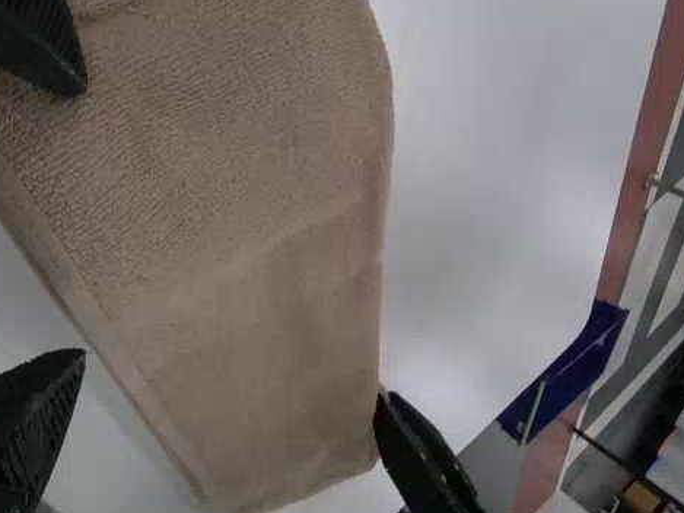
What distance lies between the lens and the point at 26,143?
188 millimetres

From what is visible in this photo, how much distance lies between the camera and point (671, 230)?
4.315m

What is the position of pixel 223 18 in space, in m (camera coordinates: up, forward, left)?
(0.090, 0.208, 0.044)

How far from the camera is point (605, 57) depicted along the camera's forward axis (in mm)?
478

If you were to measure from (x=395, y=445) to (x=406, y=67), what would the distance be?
285 millimetres

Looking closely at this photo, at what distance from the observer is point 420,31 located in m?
0.322

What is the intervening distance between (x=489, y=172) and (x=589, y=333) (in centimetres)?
192.4

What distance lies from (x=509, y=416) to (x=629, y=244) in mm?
2179

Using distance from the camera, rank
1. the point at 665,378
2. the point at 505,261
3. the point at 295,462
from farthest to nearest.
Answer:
1. the point at 665,378
2. the point at 505,261
3. the point at 295,462

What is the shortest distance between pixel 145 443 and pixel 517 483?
5243 mm

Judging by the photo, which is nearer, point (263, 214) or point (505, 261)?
point (263, 214)

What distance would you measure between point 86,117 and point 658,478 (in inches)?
389.55

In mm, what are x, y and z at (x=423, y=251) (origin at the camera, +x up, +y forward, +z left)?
(4, 445, -62)

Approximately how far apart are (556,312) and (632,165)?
109.77 inches

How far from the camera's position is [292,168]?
0.264 metres

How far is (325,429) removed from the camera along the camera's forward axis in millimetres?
430

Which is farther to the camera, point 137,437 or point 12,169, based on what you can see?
point 137,437

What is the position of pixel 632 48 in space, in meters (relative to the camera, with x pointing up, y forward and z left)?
(0.182, 0.502, -0.253)

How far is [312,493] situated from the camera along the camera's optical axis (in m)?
0.487

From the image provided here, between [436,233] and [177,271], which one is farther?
[436,233]

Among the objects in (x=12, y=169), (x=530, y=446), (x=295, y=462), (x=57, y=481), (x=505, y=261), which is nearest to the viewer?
(x=12, y=169)

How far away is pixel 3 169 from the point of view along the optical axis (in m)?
0.189

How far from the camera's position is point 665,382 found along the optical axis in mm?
7476
